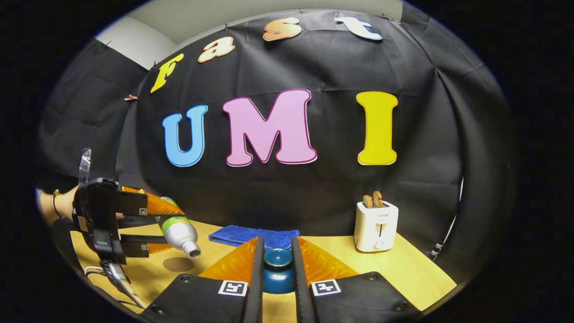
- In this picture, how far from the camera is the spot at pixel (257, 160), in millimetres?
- About 666 millimetres.
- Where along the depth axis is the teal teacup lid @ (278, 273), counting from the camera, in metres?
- About 0.089 metres.
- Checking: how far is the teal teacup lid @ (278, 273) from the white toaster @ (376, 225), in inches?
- About 16.5 inches.
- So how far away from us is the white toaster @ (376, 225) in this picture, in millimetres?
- About 390 millimetres.
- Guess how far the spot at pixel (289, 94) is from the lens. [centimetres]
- About 61.8 centimetres.
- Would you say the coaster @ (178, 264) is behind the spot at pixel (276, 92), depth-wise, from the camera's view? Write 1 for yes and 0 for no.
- 0
